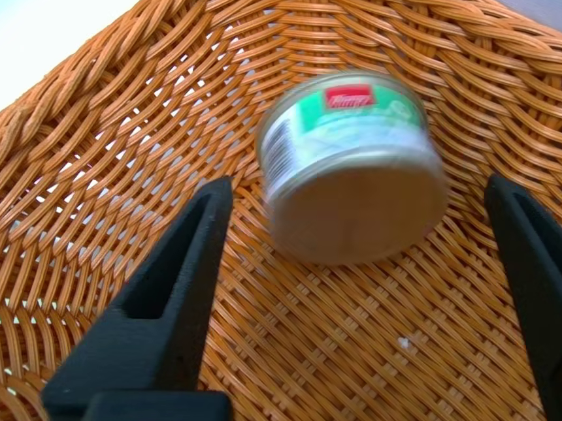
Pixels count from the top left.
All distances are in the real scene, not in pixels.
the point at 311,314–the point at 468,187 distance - 8.6 centimeters
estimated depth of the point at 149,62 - 15.4 centimeters
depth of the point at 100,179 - 16.3 centimeters
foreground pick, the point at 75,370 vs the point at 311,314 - the point at 75,370
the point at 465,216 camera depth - 18.2 centimeters
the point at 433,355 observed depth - 16.8 centimeters
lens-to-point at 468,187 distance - 17.1 centimeters
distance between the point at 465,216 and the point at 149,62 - 14.2 centimeters
